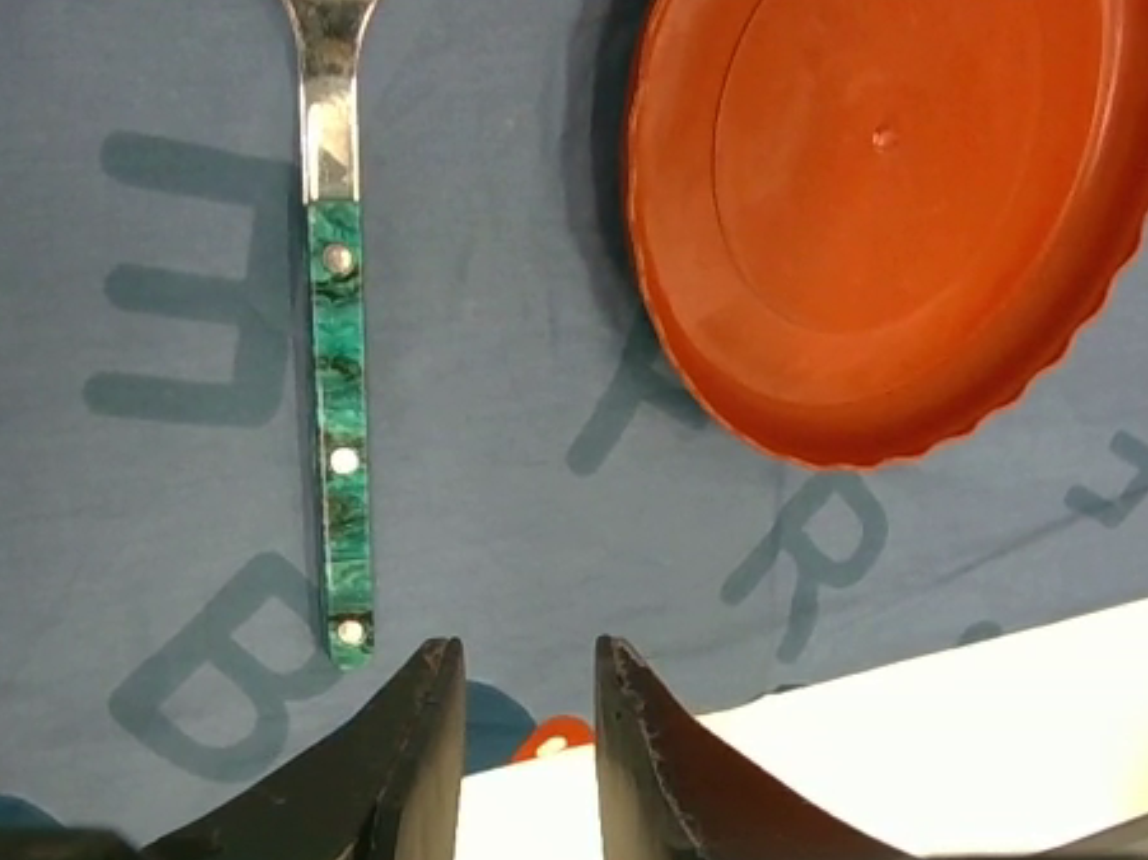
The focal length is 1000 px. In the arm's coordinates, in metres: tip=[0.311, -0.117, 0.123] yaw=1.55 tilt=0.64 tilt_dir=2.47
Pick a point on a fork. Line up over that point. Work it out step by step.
Fork: pixel (334, 354)
Going straight down, the gripper lands at: (354, 474)
Gap right in the image ≈ -0.003 m
Gap up in the image ≈ 0.029 m
Image right, in the arm's axes = (cos(yaw), sin(yaw)) = (cos(1.55), sin(1.55)) = (0.021, 1.000)
Image up, in the arm's axes = (-sin(yaw), cos(yaw)) = (-1.000, 0.021)
Move = gap right × image right + gap up × image up = -0.003 × (0.021, 1.000) + 0.029 × (-1.000, 0.021) = (-0.029, -0.002) m
Target = tip + move = (0.311, -0.117) + (-0.029, -0.002) = (0.282, -0.119) m
Distance to move = √((-0.029)² + (-0.002)²) = 0.029 m
Lined up before the move (within 0.02 m)? 0.029 ≥ 0.02, so no
